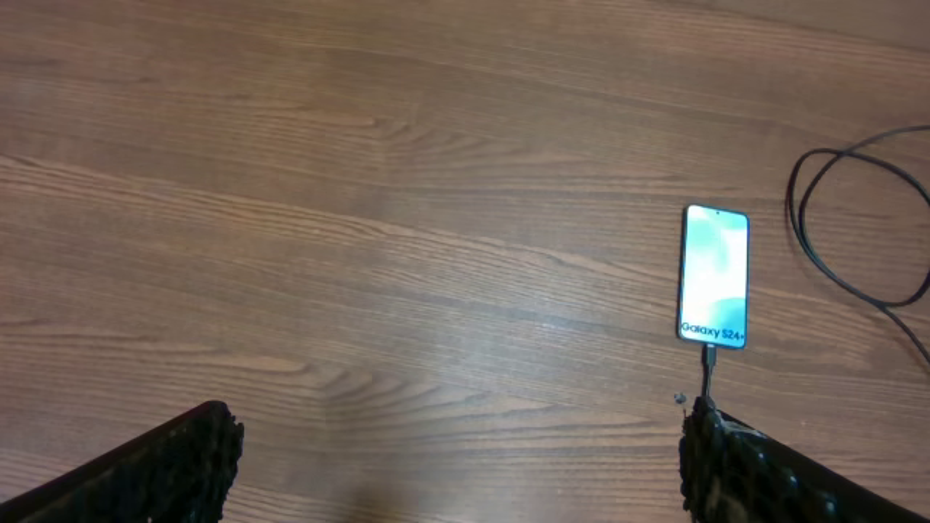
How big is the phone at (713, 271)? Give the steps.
Actual size ≈ 15.7 cm
Opposite edges: (712, 343), (715, 208)
Apparent size = √((715 − 712)² + (343 − 208)²) = 135 px
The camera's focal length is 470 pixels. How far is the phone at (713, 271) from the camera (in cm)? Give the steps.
Depth = focal length × actual size / apparent size = 470 × 15.7 / 135 = 54.7 cm
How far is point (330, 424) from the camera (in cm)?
46.5
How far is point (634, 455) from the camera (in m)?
0.481
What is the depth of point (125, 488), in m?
0.066
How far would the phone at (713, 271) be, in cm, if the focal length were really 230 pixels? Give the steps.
Depth = focal length × actual size / apparent size = 230 × 15.7 / 135 = 26.7 cm
